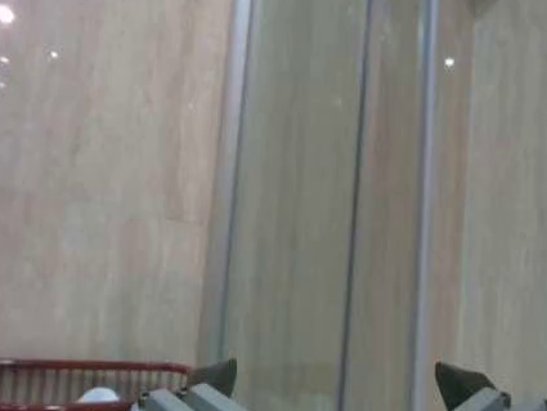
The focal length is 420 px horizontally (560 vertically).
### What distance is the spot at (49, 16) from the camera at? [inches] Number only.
29.3

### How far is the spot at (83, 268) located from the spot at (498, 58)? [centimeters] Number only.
126.4

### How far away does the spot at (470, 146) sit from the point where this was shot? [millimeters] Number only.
1334

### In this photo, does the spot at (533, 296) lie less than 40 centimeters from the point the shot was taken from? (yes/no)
No

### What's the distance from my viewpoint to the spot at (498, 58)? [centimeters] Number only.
129.7

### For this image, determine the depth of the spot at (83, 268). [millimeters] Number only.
737

